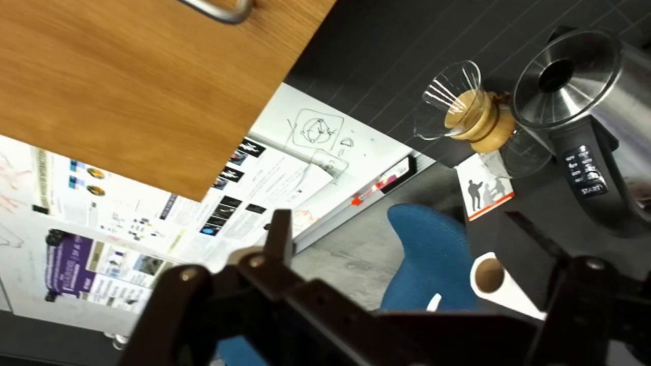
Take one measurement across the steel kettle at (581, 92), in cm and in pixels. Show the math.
Real span ≈ 18.6 cm
Opposite edges: (581, 30), (581, 204)
Span in the image = 204 - 30 = 174 px
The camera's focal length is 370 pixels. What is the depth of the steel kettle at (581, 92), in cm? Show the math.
Distance = focal length * real span / span in the image = 370 * 18.6 / 174 = 39.6 cm
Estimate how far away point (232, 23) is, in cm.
24.6
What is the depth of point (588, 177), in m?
0.360
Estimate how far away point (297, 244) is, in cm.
159.9
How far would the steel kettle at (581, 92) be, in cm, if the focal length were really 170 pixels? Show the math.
Distance = focal length * real span / span in the image = 170 * 18.6 / 174 = 18.2 cm
